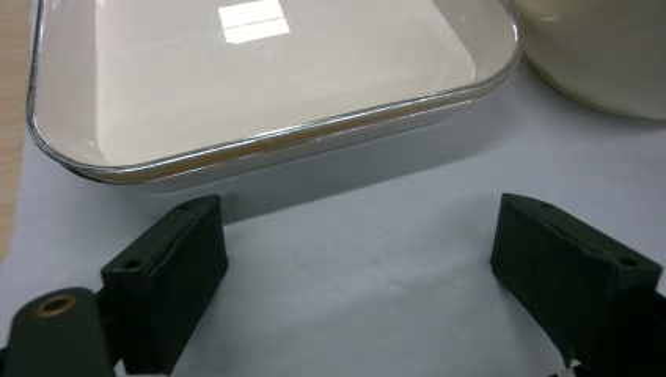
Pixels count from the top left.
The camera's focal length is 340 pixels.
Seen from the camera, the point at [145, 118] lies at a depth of 133 mm.
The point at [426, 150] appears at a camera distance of 135 mm.
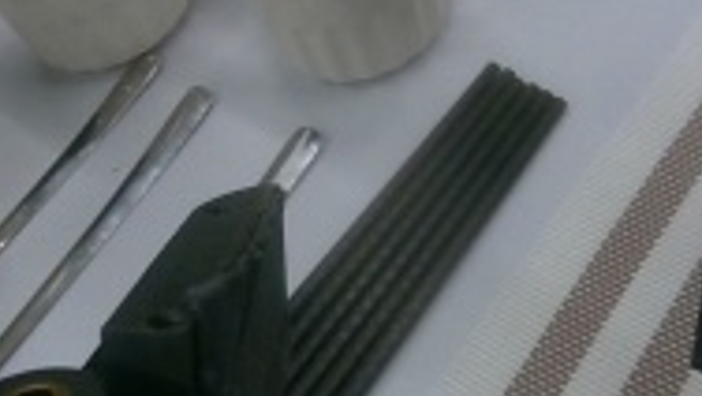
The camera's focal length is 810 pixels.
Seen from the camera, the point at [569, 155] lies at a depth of 222 mm.
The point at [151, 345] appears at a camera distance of 70 mm.
